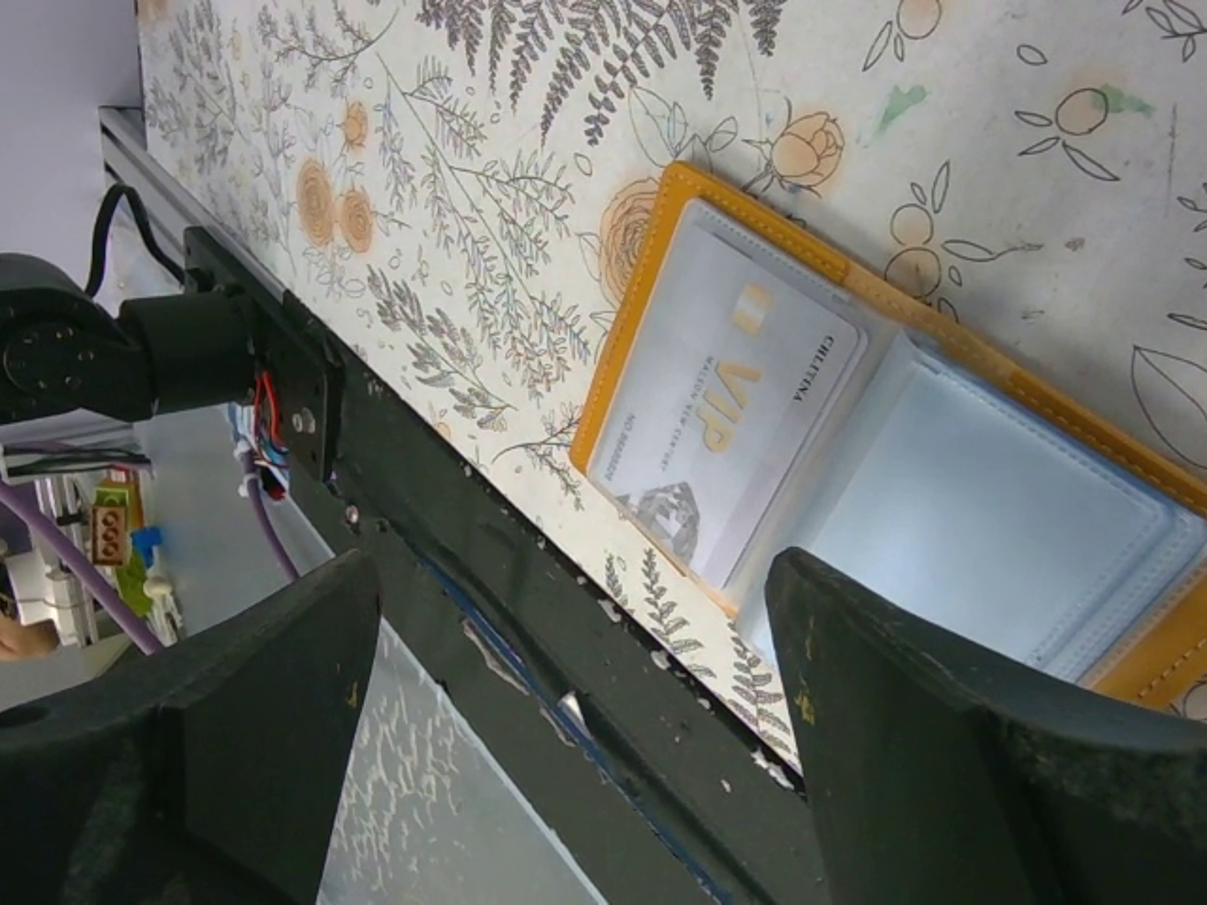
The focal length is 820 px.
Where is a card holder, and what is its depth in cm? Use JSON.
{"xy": [1066, 551], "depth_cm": 15.4}
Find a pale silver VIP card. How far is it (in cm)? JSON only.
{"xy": [749, 347], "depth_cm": 19.9}
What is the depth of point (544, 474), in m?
0.292
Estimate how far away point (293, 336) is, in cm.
41.2
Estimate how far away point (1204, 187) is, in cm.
13.5
